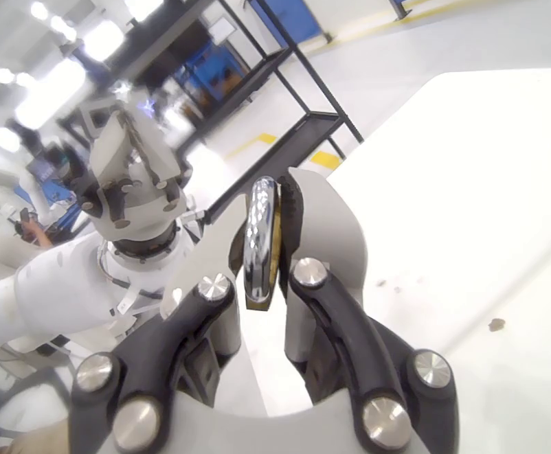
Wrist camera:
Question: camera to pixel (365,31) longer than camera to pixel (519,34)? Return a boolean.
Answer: true

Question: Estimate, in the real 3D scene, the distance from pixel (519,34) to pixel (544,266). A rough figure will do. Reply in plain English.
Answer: About 1920 mm.

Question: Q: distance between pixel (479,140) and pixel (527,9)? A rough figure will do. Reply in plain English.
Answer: That's roughly 1946 mm.

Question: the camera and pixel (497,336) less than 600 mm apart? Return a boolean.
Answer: true

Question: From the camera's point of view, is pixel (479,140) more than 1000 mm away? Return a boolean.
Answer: false

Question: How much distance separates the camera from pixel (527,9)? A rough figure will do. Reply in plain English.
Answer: That's 1635 mm.

